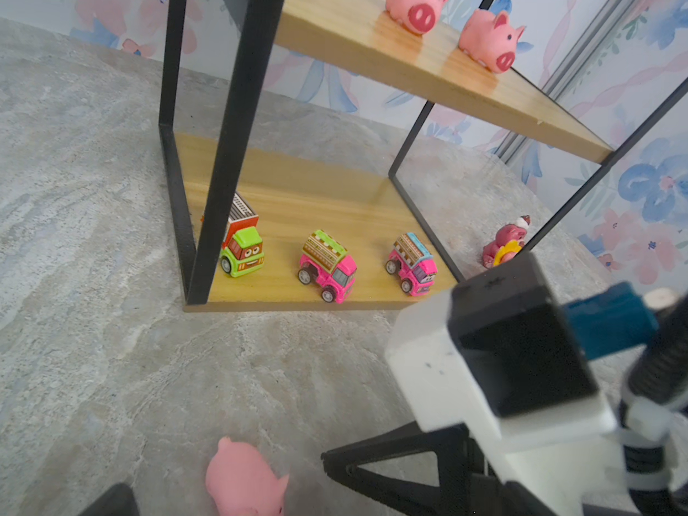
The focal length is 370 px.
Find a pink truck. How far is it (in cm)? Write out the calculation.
Position in the image: (327, 265)
Edge pixels: (302, 248), (351, 287)
Apparent size = √((351 - 302)² + (287 - 248)²) = 63 px
Actual size ≈ 4.7 cm
Distance = focal length × actual size / apparent size = 370 × 4.7 / 63 = 27.6 cm
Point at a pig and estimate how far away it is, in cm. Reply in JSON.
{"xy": [245, 491], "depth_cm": 17.5}
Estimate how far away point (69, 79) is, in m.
0.364
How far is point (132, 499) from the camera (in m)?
0.091
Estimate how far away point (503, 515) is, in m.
0.091
